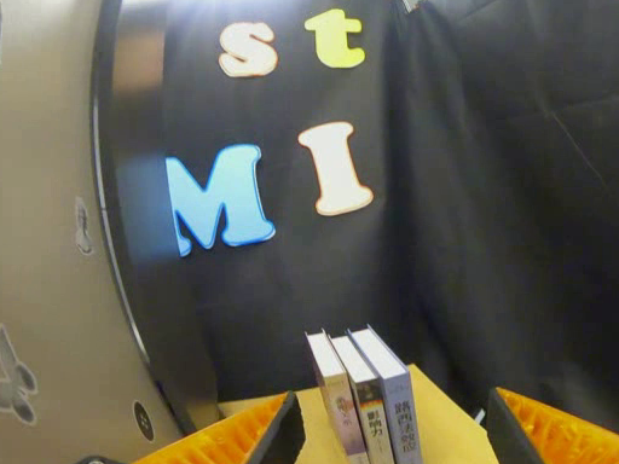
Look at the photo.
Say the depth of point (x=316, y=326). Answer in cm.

106.5 cm.

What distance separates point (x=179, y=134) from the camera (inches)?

41.1 in.

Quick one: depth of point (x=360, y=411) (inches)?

17.2 in.

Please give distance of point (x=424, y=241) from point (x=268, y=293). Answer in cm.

46.7 cm.

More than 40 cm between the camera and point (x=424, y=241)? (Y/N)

Y.

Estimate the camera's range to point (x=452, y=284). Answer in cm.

95.3 cm.

